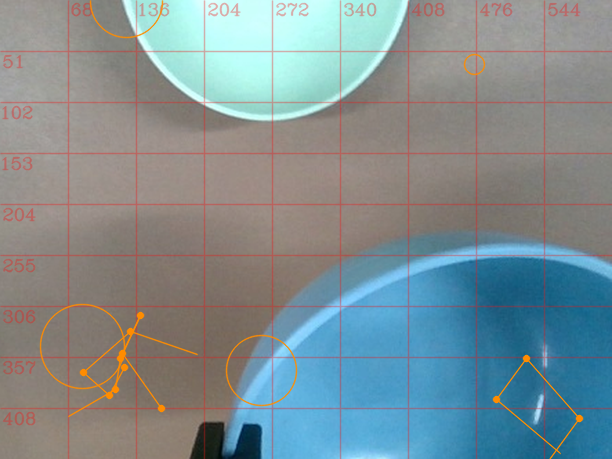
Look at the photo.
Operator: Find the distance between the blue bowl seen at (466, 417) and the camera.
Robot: 19.9 cm
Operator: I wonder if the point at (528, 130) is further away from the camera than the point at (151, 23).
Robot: Yes
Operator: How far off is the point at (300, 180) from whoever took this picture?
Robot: 33.3 cm
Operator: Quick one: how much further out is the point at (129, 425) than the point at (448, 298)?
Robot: 17.2 cm
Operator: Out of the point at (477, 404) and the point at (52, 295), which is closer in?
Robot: The point at (477, 404)
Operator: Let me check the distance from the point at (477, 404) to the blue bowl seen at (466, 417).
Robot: 0.7 cm
